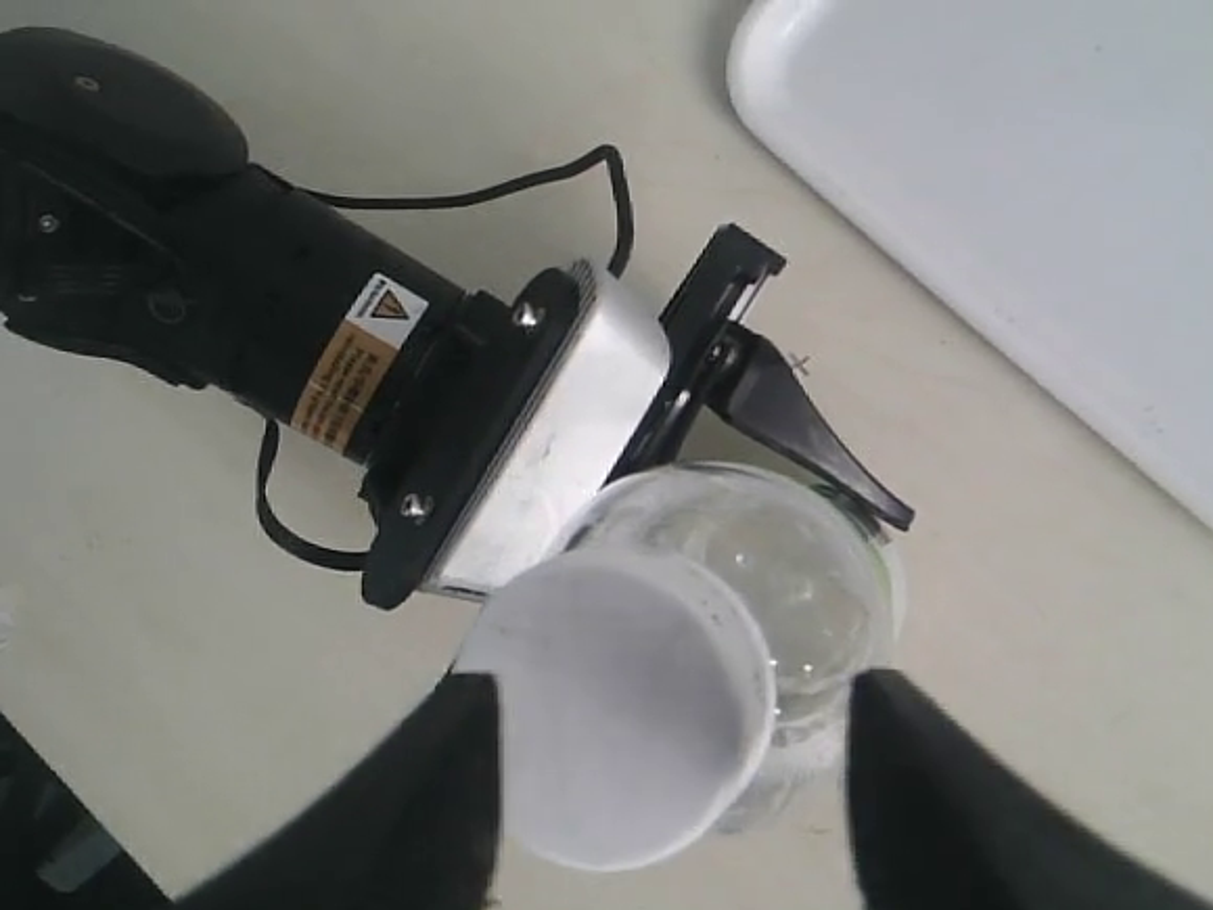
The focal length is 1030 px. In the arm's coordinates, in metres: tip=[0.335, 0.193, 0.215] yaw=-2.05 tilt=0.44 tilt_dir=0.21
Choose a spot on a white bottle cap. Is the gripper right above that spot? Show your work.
White bottle cap: pixel (626, 712)
Where the gripper would land: (685, 746)
Offset right in the image ≈ -0.007 m
Offset up in the image ≈ 0.003 m
Image right, in the arm's axes = (cos(yaw), sin(yaw)) = (cos(-2.05), sin(-2.05)) = (-0.461, -0.887)
Image up, in the arm's axes = (-sin(yaw), cos(yaw)) = (0.887, -0.461)
Move = offset right · image right + offset up · image up = -0.007 · (-0.461, -0.887) + 0.003 · (0.887, -0.461) = (0.006, 0.005) m
New position = tip + move = (0.335, 0.193) + (0.006, 0.005) = (0.341, 0.198) m
Length of the move = √(0.006² + 0.005²) = 0.008 m
Lined up (within 0.02 m)? 0.008 < 0.02, so yes
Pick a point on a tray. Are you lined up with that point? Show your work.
Tray: pixel (1090, 231)
Where the gripper would land: (685, 746)
Offset right in the image ≈ 0.069 m
Offset up in the image ≈ 0.107 m
Image right, in the arm's axes = (cos(yaw), sin(yaw)) = (cos(-2.05), sin(-2.05)) = (-0.461, -0.887)
Image up, in the arm's axes = (-sin(yaw), cos(yaw)) = (0.887, -0.461)
Move = offset right · image right + offset up · image up = 0.069 · (-0.461, -0.887) + 0.107 · (0.887, -0.461) = (0.063, -0.111) m
New position = tip + move = (0.335, 0.193) + (0.063, -0.111) = (0.398, 0.082) m
Length of the move = √(0.063² + (-0.111)²) = 0.128 m
Lined up (within 0.02 m)? 0.128 ≥ 0.02, so no
